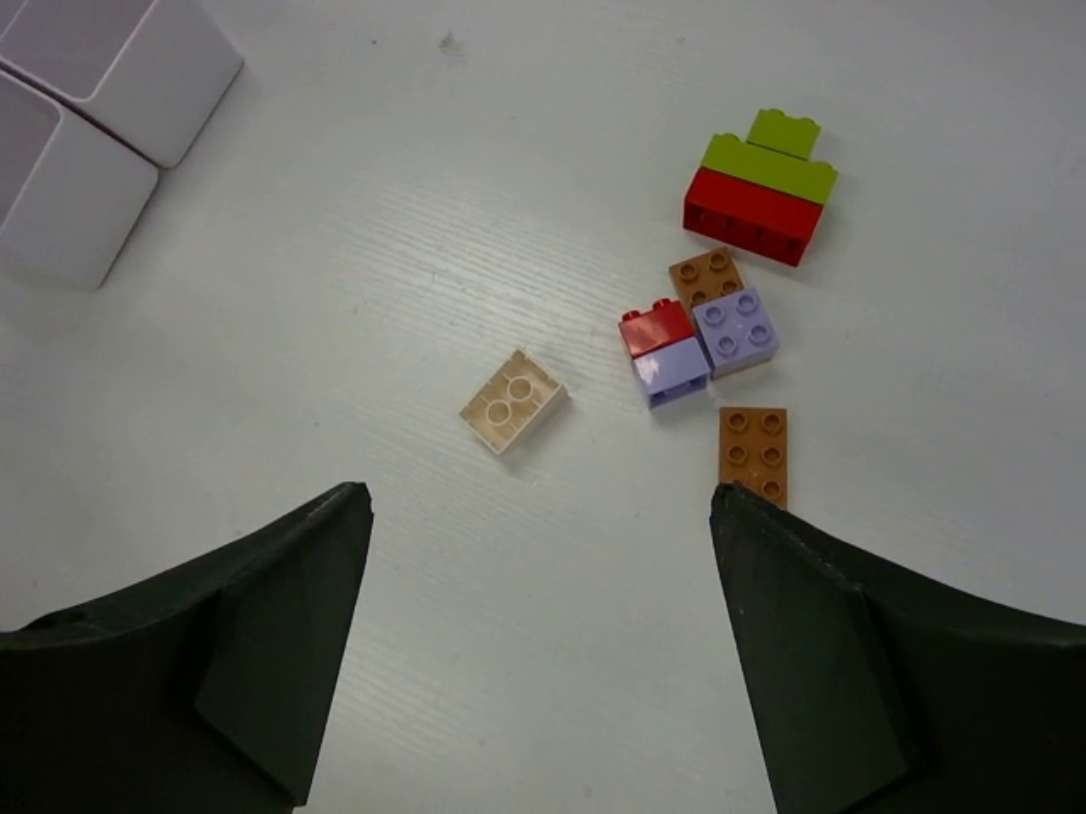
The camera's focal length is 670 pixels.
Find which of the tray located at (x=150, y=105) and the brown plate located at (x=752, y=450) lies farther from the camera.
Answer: I think the tray.
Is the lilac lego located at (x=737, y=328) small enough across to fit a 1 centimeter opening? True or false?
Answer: false
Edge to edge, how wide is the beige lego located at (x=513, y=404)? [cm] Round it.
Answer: Close to 3 centimeters.
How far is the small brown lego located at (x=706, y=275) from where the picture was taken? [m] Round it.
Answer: Depth: 0.34 meters.
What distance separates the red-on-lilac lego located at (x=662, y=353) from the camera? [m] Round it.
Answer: 0.31 meters from the camera.
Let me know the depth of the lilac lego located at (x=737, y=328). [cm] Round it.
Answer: It's roughly 31 centimeters from the lens.
